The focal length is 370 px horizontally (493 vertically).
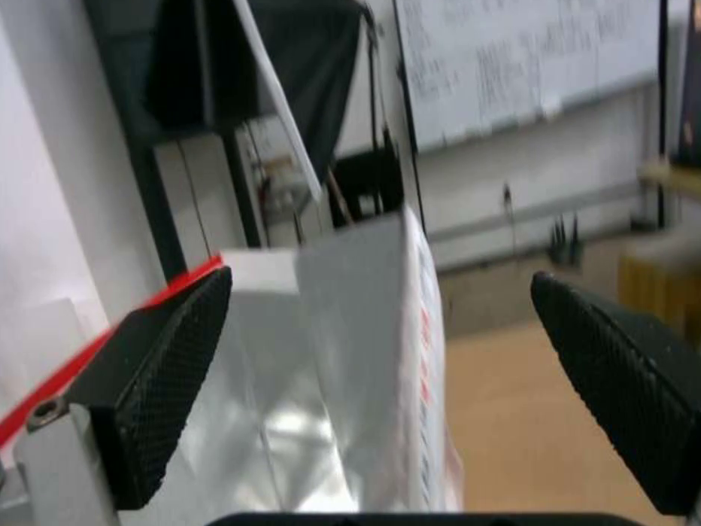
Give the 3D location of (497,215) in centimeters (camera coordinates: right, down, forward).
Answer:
(110.5, -26.5, 273.7)

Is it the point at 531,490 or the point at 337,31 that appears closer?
the point at 531,490

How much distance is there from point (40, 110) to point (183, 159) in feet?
1.128

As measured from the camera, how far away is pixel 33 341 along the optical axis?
0.729 m

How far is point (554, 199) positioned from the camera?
267.7 cm

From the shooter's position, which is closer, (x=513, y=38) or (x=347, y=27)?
(x=347, y=27)

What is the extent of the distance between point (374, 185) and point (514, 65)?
104.3 cm

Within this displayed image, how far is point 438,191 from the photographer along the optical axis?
2720 millimetres

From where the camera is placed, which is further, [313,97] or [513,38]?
[513,38]

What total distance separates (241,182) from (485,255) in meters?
2.088

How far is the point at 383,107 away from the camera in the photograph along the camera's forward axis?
243.2cm

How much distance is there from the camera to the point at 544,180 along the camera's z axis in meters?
2.643

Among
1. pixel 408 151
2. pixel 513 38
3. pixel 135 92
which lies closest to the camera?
pixel 135 92

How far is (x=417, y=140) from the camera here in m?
2.346

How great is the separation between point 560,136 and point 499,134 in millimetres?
426

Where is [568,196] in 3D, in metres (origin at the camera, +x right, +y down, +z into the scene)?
(1.599, -0.368, 2.665)

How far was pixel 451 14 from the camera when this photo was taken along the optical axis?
2142 millimetres

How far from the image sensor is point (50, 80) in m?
0.684

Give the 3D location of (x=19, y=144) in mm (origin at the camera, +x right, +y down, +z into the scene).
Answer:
(-590, -159, 641)

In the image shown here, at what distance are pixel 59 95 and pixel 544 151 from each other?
8.987 ft

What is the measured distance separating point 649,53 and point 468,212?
1256 millimetres

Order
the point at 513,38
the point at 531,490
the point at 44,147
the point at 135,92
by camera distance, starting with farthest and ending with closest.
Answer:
the point at 513,38, the point at 135,92, the point at 44,147, the point at 531,490

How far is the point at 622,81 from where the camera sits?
221.1 cm
